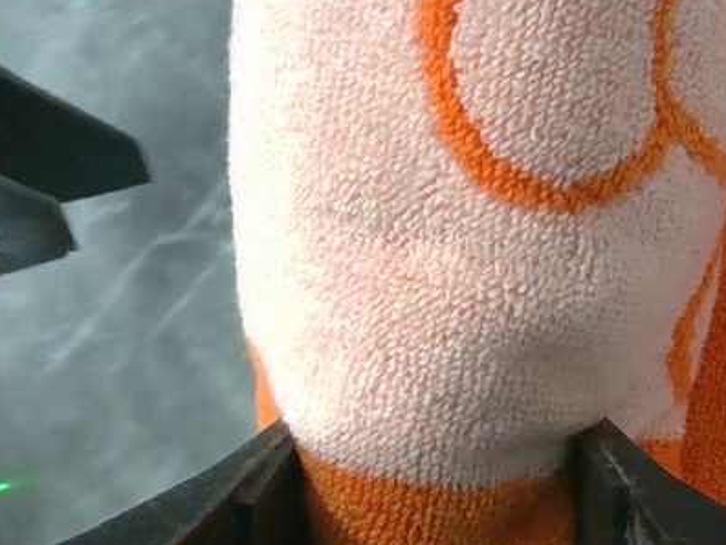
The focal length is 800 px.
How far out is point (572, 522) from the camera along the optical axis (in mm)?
113

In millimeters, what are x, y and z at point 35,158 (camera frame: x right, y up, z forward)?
(-94, 33, 250)

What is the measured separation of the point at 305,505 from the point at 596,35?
7.6cm

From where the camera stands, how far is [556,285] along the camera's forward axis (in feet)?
0.33

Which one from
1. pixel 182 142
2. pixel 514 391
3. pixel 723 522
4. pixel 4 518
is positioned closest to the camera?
pixel 723 522

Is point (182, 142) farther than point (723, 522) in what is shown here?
Yes

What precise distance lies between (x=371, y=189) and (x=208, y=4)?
20.9cm

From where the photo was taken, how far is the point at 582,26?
0.10 m

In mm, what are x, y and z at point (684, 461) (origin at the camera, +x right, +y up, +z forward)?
(59, -34, 137)

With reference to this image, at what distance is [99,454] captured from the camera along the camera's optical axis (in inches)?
13.40

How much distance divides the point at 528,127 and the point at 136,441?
0.26m

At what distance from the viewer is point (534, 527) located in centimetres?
11.1

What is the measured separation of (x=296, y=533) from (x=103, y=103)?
0.27m

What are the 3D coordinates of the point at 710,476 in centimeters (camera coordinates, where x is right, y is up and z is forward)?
(6.3, -3.7, 13.5)

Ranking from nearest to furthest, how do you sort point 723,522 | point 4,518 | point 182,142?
point 723,522 < point 182,142 < point 4,518

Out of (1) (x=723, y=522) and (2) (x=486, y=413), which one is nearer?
(1) (x=723, y=522)

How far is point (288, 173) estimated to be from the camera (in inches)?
4.35

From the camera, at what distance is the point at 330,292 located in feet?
0.36

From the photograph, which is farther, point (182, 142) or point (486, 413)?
point (182, 142)

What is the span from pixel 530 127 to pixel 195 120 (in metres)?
0.21

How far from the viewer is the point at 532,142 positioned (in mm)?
99

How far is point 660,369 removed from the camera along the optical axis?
0.380 ft

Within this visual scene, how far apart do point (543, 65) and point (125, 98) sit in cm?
26.3
